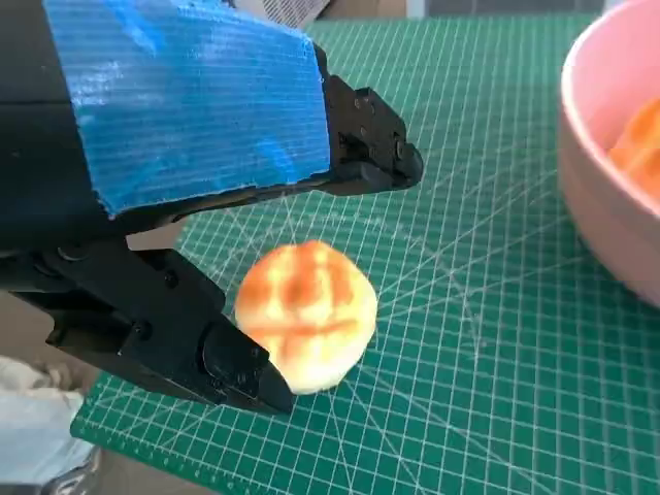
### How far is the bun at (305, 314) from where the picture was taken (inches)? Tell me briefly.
The depth is 8 in.

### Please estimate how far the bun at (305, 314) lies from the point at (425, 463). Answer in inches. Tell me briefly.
About 4 in apart.

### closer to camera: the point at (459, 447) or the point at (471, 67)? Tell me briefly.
That would be the point at (459, 447).

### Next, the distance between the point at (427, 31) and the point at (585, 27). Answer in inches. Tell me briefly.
I'd say 5 in.

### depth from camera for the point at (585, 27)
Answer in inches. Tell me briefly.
Depth: 14 in.

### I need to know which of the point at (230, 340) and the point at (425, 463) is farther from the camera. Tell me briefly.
It's the point at (425, 463).

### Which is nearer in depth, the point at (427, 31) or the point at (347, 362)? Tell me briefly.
Closer: the point at (347, 362)

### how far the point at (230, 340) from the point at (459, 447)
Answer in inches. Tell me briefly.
It comes to 6 in.

